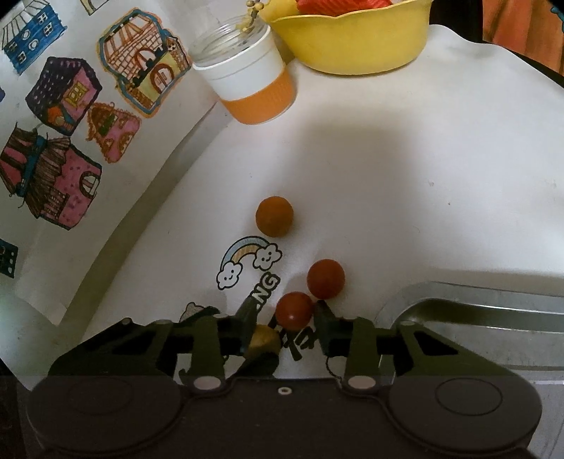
If I'm looking through this camera, how far away is the metal tray at pixel (475, 311)? Round it. Answer: approximately 12 centimetres
Find the real distance, not the image one, between the spot at (150, 43) and the yellowish-brown fruit at pixel (262, 340). Round it. Answer: approximately 28 centimetres
Is the orange-brown ball fruit at pixel (274, 216) less than 8 centimetres away from where the picture was taken? Yes or no? Answer: no
Tell which is farther away: the yellowish-brown fruit at pixel (262, 340) or the spot at (71, 276). Answer: the spot at (71, 276)
